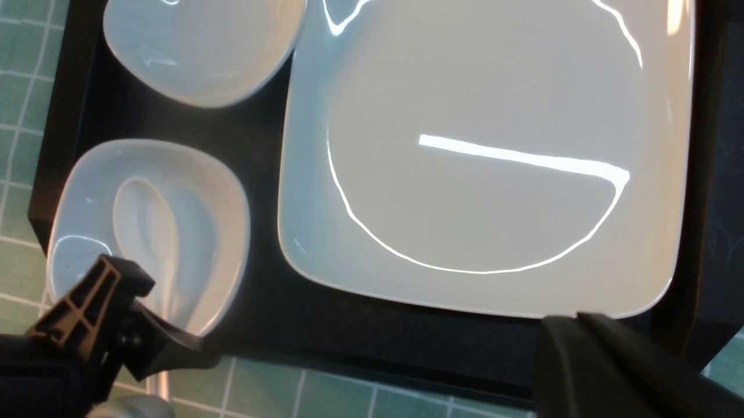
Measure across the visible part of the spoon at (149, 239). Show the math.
True size ~ 7.8 cm
Edges: (125, 181), (171, 291)
Size in pixels = sqrt((171 - 125)**2 + (291 - 181)**2) = 119 px
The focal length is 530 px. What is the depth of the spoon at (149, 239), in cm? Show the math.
Distance = focal length * true size / size in pixels = 530 * 7.8 / 119 = 34.7 cm
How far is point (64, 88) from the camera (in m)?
0.347
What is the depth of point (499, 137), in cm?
33.8
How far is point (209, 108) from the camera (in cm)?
33.2
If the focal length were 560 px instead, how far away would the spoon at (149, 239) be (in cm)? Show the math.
Distance = focal length * true size / size in pixels = 560 * 7.8 / 119 = 36.7 cm
